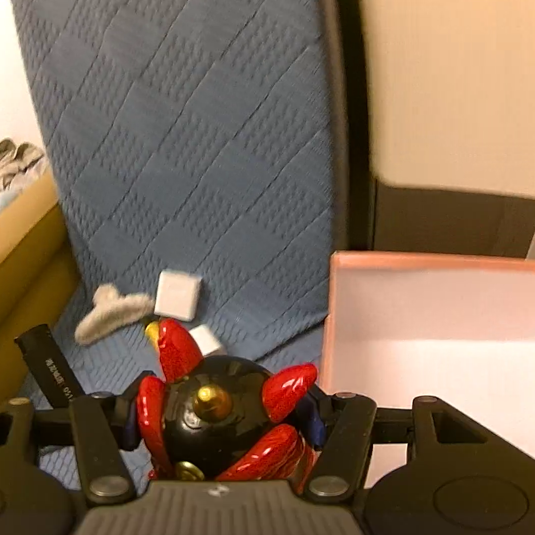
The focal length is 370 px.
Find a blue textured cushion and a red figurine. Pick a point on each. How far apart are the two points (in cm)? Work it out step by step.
Blue textured cushion: pixel (182, 96), depth ~ 30.7 cm
Red figurine: pixel (213, 422), depth ~ 9.8 cm
Offset in the image plane ~ 22.8 cm
Depth offset = 30.7 - 9.8 = 20.9 cm
Distance = sqrt(offset in the image plane**2 + depth offset**2) = sqrt(22.8**2 + 20.9**2) = 30.9 cm
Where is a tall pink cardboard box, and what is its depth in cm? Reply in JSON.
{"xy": [515, 342], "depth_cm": 31.1}
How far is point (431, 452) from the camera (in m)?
0.063
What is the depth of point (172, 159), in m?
0.348
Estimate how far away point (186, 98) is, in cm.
30.7
